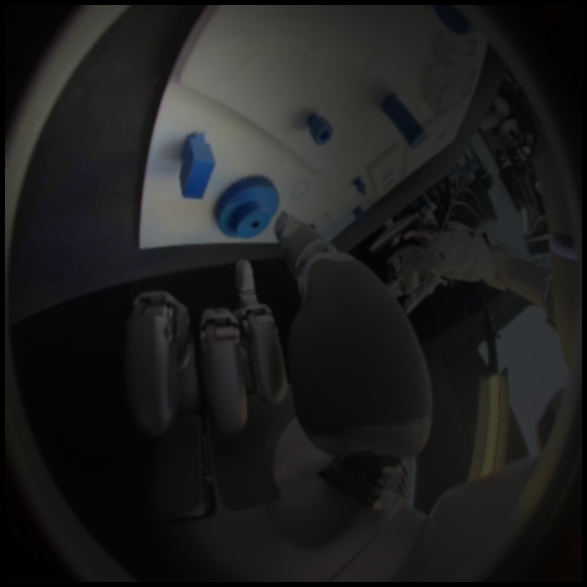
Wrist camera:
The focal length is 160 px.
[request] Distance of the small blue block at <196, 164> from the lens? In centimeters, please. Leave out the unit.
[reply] 6.1
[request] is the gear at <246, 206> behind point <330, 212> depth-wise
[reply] No.
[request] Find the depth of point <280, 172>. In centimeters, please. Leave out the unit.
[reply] 12.9
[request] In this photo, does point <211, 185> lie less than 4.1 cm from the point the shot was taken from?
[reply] No.
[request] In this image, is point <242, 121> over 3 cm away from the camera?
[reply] Yes.
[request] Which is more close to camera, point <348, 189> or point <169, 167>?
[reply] point <169, 167>
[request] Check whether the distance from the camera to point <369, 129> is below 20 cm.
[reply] Yes.
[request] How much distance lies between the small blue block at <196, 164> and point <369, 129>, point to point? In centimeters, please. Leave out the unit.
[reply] 14.9
